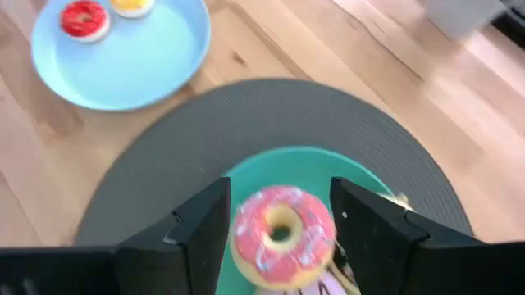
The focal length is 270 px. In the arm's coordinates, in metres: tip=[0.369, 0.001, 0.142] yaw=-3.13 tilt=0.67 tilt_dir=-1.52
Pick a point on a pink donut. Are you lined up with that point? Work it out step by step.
Pink donut: at (282, 232)
Spot straight below the gripper: (278, 211)
Offset right in the image ~ 0.004 m
Offset up in the image ~ -0.016 m
Image right, in the arm's axes = (cos(yaw), sin(yaw)) = (cos(-3.13), sin(-3.13)) = (-1.000, -0.012)
Image up, in the arm's axes = (-sin(yaw), cos(yaw)) = (0.012, -1.000)
Move = offset right * image right + offset up * image up = 0.004 * (-1.000, -0.012) + (-0.016) * (0.012, -1.000) = (-0.004, 0.016) m
New position = tip + move = (0.369, 0.001) + (-0.004, 0.016) = (0.365, 0.017) m
Distance to move = sqrt((-0.004)**2 + 0.016**2) = 0.016 m
Lined up (within 0.02 m)? 0.016 < 0.02, so yes
